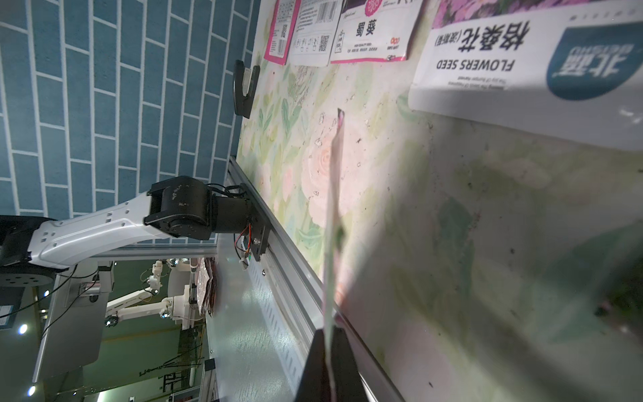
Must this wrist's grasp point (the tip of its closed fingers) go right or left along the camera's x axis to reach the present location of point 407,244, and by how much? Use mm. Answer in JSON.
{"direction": "right", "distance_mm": 54}

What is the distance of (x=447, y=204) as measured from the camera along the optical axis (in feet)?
0.425

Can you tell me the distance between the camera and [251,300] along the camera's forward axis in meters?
0.403

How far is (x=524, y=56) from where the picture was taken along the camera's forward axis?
0.103m

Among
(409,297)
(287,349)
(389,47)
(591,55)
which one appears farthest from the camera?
(287,349)

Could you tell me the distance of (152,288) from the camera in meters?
1.011

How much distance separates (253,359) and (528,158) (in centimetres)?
42.2

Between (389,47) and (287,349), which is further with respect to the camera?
(287,349)

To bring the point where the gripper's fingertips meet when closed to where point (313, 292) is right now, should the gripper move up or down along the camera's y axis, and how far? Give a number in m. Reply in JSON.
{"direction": "down", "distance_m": 0.033}

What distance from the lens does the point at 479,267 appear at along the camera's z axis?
0.374ft

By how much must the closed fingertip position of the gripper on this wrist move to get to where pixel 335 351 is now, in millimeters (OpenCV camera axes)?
(3, -5, -17)

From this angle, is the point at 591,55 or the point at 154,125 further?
the point at 154,125

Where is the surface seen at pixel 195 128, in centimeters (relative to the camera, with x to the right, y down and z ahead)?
(-34.6, -19.8, 60.4)

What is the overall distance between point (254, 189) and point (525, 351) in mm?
429

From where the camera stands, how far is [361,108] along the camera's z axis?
0.649ft

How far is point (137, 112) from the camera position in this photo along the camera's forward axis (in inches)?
21.10

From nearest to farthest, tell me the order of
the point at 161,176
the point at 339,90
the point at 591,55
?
the point at 591,55, the point at 339,90, the point at 161,176

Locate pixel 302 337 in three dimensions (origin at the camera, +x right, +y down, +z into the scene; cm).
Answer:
(-2.5, 13.3, 25.0)

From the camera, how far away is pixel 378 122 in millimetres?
179

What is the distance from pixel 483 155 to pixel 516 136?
0.015m

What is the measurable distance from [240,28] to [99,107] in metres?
0.368

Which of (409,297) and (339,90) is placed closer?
(409,297)

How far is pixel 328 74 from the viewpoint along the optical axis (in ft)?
0.816

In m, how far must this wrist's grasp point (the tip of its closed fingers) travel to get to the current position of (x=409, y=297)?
0.074

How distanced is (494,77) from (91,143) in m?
0.745

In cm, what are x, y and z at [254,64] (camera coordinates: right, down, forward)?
(-16.3, -31.2, 52.4)

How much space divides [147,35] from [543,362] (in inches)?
29.65
